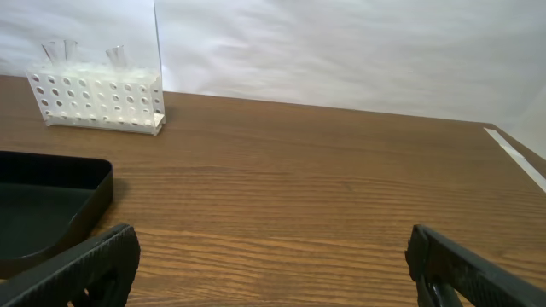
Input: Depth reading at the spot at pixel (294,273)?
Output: roughly 277 millimeters
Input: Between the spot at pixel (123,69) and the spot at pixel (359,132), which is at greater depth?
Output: the spot at pixel (359,132)
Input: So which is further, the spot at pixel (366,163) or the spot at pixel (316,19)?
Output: the spot at pixel (316,19)
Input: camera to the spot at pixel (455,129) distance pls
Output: roughly 605 millimeters
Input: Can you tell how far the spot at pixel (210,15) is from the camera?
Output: roughly 534 millimeters
